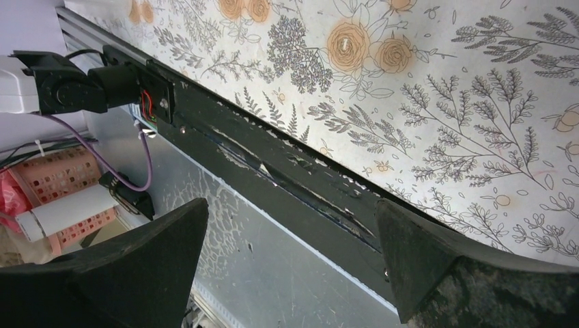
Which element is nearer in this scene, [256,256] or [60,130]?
[256,256]

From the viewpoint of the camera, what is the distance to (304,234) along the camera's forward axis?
0.375 metres

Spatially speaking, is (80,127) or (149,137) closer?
(149,137)

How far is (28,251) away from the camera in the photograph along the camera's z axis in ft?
2.318

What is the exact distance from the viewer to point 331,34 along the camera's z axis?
0.257 meters

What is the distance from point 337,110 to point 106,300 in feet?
0.802

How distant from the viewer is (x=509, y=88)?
7.65 inches

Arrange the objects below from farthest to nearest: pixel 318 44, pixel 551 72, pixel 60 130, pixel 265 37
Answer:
pixel 60 130, pixel 265 37, pixel 318 44, pixel 551 72

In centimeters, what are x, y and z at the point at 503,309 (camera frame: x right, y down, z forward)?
(4.3, 2.9, 5.9)

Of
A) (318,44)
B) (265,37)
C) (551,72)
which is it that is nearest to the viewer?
(551,72)

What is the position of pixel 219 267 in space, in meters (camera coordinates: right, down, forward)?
(-0.142, 0.195, 0.574)

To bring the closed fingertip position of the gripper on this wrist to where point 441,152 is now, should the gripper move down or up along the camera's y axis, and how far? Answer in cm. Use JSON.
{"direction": "up", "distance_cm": 3.1}

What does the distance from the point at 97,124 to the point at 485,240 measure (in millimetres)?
792

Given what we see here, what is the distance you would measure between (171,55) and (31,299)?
42.3 cm

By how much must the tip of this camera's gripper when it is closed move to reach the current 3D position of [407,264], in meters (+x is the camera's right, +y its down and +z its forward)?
(0.043, 0.017, -0.041)

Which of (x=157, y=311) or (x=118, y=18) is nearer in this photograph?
(x=157, y=311)

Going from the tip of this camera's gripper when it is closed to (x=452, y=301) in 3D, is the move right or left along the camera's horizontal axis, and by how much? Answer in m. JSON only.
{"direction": "right", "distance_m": 0.044}

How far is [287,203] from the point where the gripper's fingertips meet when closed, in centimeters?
22.4

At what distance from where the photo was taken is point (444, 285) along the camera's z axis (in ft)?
0.268

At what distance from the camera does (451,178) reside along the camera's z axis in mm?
239

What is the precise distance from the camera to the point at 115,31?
19.14 inches

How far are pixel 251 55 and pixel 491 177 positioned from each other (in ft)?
0.838

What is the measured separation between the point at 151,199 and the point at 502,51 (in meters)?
0.668

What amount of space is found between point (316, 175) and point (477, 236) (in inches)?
6.34

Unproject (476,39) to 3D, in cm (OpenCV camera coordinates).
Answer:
(12.3, -8.5, 19.5)

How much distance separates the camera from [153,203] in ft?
2.176

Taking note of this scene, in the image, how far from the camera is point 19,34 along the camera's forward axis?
22.88 inches
